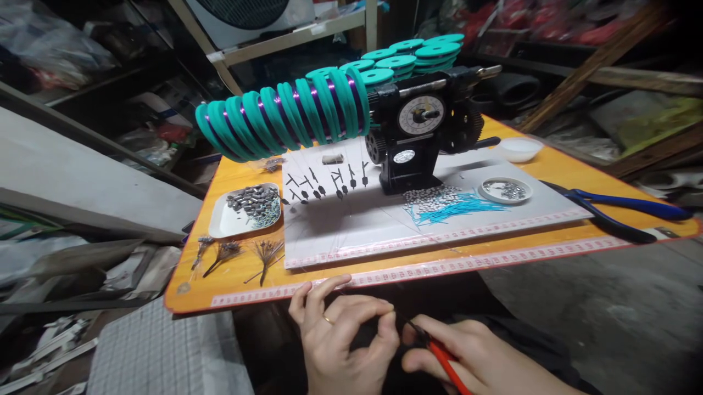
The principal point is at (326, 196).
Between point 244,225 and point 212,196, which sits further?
point 212,196

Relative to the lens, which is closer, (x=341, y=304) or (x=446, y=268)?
(x=341, y=304)

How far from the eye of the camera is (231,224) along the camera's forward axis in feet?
1.09

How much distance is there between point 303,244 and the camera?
255 mm

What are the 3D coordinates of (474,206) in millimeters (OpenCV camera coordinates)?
(205, 19, 242)

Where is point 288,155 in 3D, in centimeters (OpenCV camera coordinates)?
(-9.0, -12.9, 42.1)

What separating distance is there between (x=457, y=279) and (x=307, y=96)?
0.42 meters

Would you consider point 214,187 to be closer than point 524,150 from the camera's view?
No

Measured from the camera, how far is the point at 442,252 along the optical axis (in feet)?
0.74

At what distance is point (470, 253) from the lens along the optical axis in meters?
0.22

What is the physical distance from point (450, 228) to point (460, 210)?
0.04m

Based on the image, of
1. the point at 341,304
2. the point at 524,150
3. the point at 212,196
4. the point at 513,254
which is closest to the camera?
the point at 341,304

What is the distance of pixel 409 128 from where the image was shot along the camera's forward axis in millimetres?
193

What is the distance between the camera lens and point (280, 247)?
0.28m

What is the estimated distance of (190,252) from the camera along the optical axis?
0.31m

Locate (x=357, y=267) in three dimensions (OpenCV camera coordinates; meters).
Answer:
(0.043, 0.130, 0.238)

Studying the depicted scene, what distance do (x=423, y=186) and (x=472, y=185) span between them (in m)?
0.07

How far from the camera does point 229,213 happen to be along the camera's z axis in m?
0.35

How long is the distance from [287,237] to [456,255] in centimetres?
22.9

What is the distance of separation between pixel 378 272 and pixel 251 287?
0.585ft

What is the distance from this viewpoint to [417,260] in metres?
0.23

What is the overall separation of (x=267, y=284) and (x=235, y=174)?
0.34 metres

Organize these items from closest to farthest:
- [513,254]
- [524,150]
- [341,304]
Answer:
[341,304]
[513,254]
[524,150]
